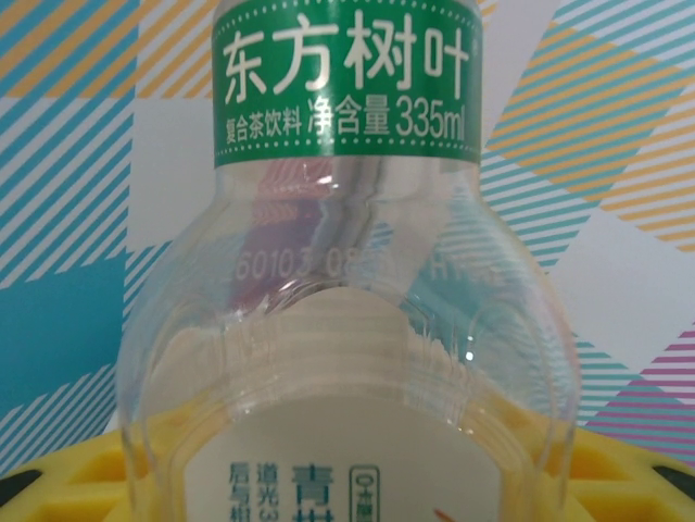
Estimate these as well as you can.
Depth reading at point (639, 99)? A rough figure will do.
~25 centimetres
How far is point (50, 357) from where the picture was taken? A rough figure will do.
~23 centimetres
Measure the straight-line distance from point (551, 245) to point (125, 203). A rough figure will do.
~28 centimetres
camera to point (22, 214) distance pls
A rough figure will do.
~18 centimetres
